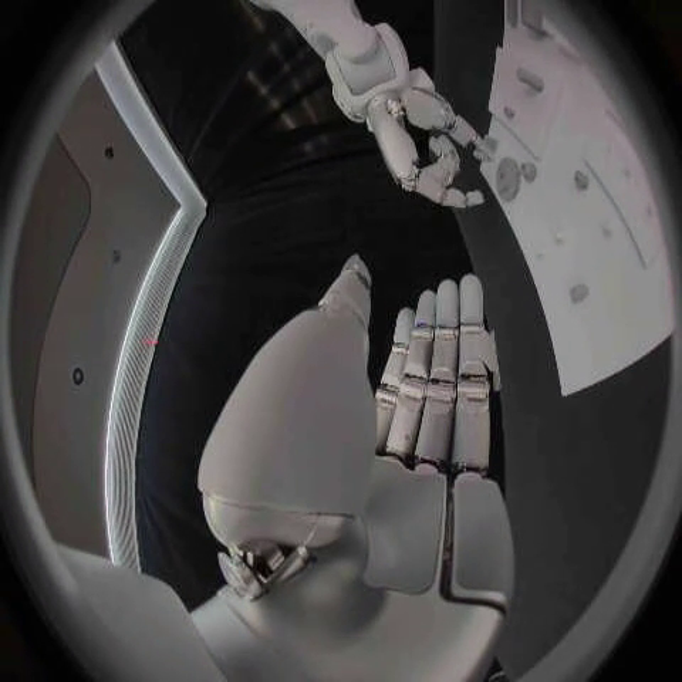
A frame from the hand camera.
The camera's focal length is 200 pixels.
camera range to pixel <274, 267> (m): 0.929
pixel <219, 202> depth (m): 1.309
range pixel <272, 219> to pixel <219, 202> (m): 0.777
